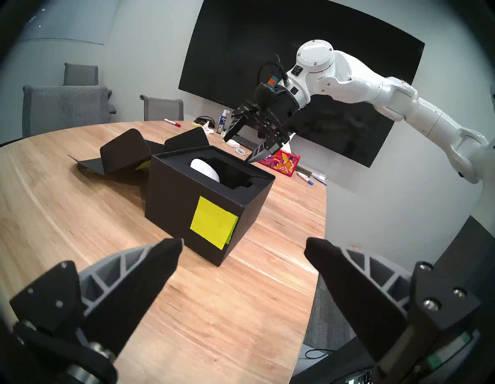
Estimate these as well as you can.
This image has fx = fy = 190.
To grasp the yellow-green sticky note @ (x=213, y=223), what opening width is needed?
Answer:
about 0.082 metres
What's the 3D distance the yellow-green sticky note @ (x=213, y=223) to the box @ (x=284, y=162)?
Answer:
about 0.811 metres
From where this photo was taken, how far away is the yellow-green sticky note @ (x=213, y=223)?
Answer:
about 0.353 metres
